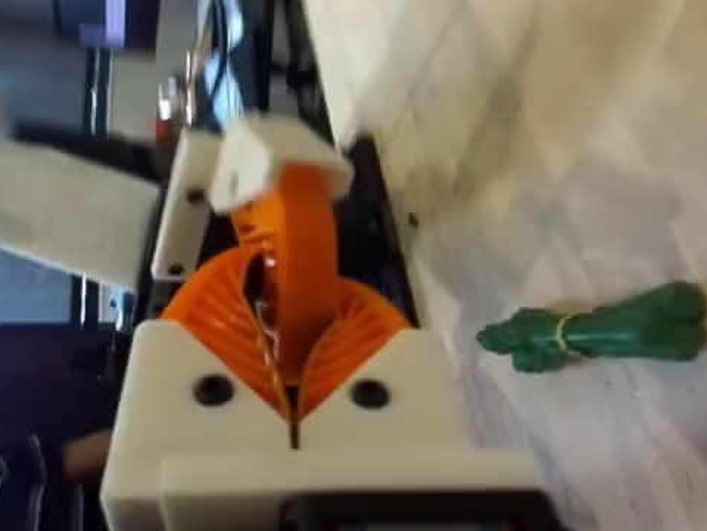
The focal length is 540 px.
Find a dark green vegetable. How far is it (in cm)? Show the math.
Position in the image: (598, 332)
Edges: (476, 338), (706, 319)
Size in pixels = √((706 − 476)² + (338 − 319)²) = 231 px
Real size ≈ 9.7 cm
Distance = focal length × real size ÷ size in pixels = 540 × 9.7 ÷ 231 = 22.7 cm
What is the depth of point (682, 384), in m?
0.21
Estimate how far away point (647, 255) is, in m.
0.22
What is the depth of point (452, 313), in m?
0.35
